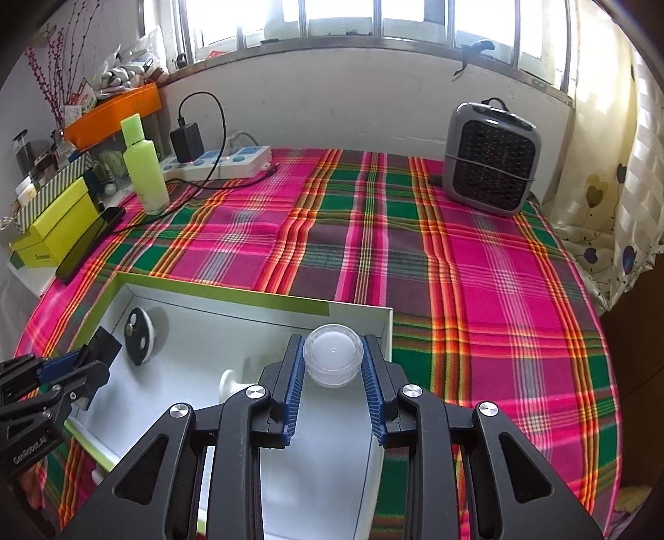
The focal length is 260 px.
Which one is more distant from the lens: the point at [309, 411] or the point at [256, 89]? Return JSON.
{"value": "point at [256, 89]"}
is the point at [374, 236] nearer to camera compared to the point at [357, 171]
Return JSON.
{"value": true}
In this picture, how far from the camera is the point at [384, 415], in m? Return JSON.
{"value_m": 0.071}
